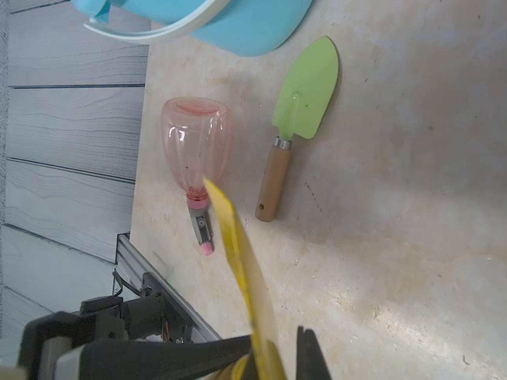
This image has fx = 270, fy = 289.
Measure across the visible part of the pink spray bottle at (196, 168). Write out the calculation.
Physical size ~ 18.1 cm
Opposite edges: (196, 97), (196, 235)
Size in pixels = 235 - 97 = 138 px
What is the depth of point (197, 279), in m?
0.409
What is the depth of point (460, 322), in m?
0.177
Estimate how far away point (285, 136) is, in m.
0.273
